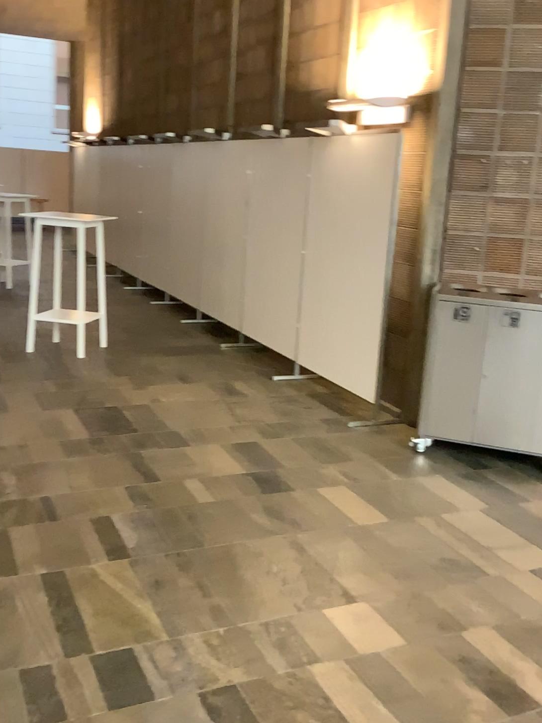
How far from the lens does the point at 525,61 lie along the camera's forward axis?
4.76 metres

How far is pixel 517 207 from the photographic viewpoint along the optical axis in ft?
16.1

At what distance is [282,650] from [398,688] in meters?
0.41

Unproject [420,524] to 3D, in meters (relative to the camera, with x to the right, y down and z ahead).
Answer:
(0.72, 0.78, 3.86)

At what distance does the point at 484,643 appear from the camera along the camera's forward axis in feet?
9.49

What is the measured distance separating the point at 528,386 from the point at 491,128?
1.64 metres

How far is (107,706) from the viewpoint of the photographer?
2437 mm

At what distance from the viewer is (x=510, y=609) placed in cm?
313

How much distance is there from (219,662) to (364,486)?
5.76 feet

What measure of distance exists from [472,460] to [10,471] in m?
2.61

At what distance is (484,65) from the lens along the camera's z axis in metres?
4.84

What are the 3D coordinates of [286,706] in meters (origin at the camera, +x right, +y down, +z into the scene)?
(0.05, 1.05, 2.48)

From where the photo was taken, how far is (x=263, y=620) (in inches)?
116

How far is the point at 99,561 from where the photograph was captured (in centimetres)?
328

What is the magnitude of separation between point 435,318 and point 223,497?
1.68 m

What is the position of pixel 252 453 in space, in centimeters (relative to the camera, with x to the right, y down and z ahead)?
(-11, 53, 463)

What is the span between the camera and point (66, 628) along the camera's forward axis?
2.82 metres
